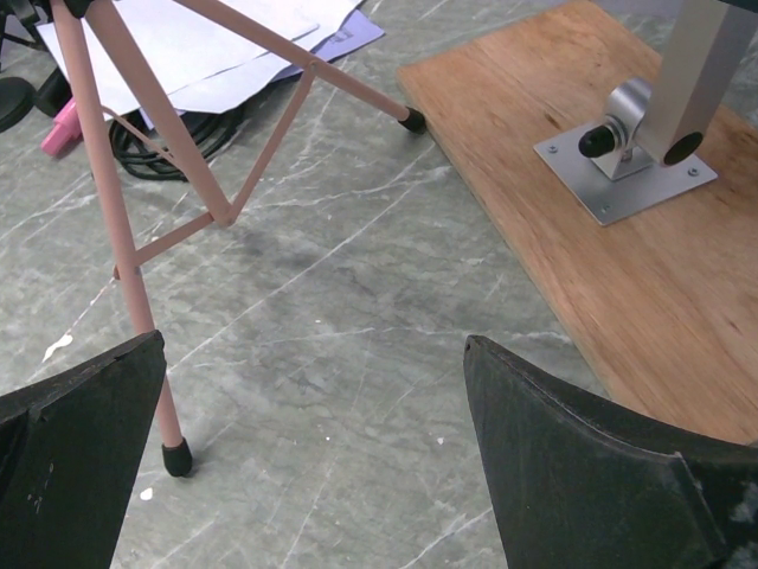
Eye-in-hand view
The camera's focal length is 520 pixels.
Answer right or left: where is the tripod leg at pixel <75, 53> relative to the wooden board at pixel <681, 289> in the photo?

Left

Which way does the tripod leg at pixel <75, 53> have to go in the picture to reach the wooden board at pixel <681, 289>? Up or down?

Down

